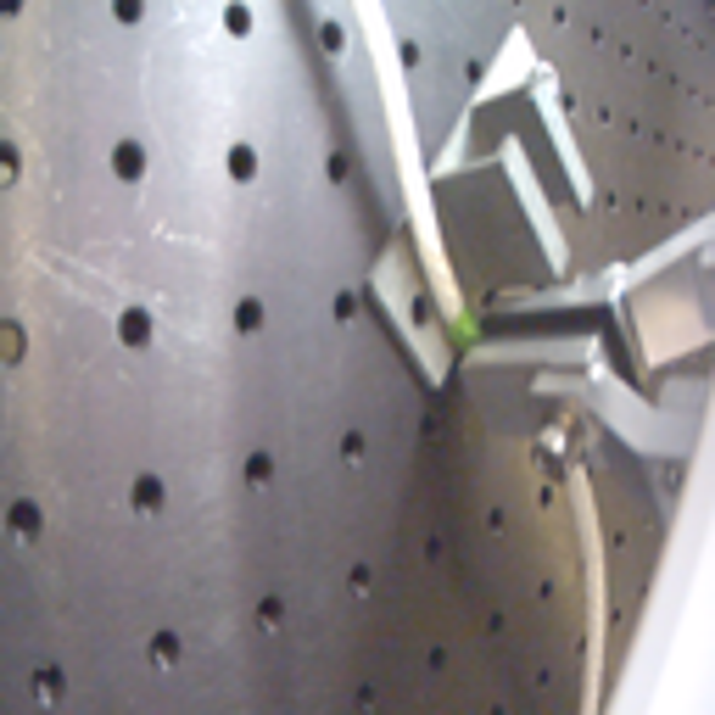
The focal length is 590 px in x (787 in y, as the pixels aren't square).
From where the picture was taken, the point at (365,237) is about 13.9 cm away.
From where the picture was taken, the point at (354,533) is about 13.8 cm away.
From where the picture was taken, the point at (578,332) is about 11.6 cm away.
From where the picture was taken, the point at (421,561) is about 15.1 cm away.
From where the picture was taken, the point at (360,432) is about 13.9 cm away.
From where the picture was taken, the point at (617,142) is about 21.1 cm away.
